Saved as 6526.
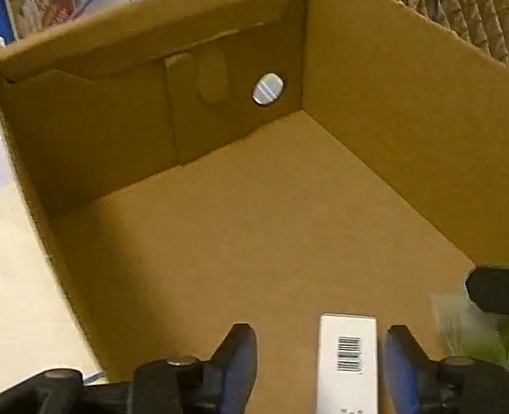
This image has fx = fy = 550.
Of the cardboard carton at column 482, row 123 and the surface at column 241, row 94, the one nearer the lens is the cardboard carton at column 482, row 123.
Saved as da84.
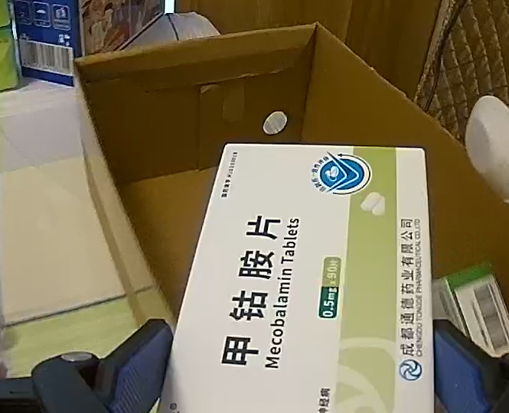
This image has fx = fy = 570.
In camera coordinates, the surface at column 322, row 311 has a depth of 0.148 m.
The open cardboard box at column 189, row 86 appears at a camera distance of 0.453 m.
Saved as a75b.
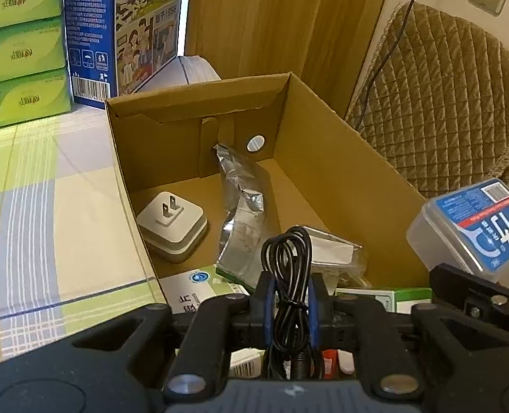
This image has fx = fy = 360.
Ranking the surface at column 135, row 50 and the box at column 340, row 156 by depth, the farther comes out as the surface at column 135, row 50.
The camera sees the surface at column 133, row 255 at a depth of 0.358 m.
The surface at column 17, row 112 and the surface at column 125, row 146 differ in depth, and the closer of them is the surface at column 125, row 146.
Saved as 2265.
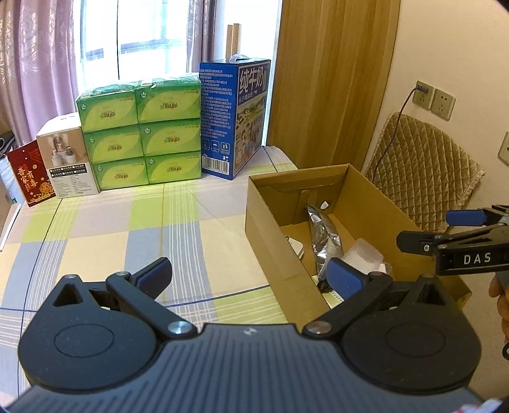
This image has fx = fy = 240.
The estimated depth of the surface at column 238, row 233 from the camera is 0.452 m.
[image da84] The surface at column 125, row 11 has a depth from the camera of 0.650 m.
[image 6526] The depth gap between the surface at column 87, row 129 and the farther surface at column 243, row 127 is 0.074 m.
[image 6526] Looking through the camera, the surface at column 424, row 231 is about 0.337 m away.
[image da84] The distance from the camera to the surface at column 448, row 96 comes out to 0.893 m.
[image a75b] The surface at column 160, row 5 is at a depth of 0.514 m.
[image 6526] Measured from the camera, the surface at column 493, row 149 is 0.264 m away.
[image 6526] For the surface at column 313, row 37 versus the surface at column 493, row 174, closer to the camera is the surface at column 493, row 174.
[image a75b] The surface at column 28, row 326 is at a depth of 0.283 m.
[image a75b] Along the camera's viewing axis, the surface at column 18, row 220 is 0.359 m out.
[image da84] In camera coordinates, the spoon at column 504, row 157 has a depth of 0.208 m.
